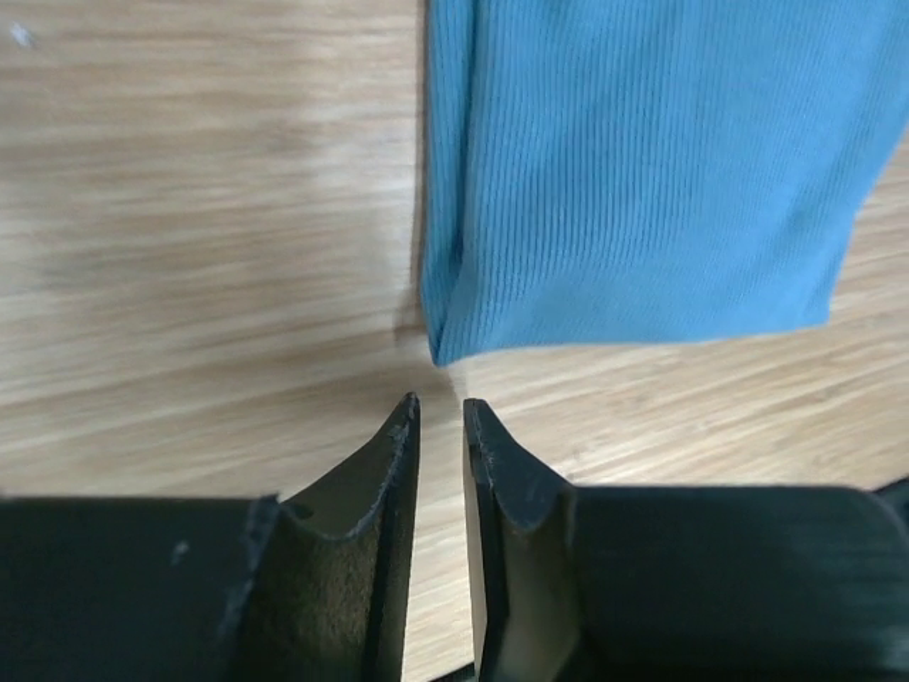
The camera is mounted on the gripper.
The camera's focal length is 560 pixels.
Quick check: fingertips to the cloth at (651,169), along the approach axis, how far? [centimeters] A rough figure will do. Around 4 cm to go.
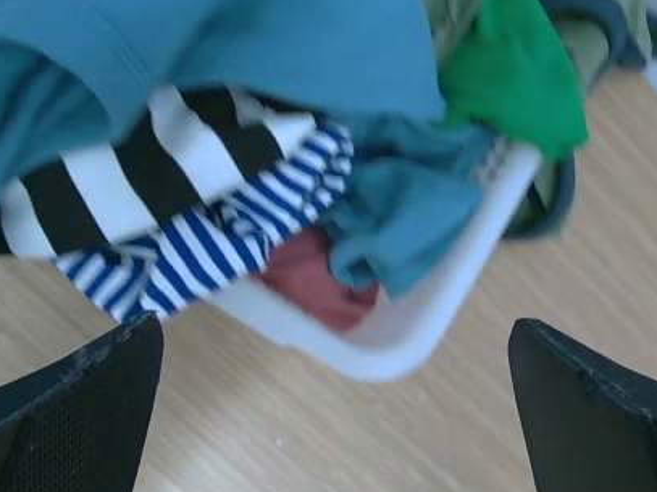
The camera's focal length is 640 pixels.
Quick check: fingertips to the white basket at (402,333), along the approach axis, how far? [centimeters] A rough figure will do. Around 9 cm to go.
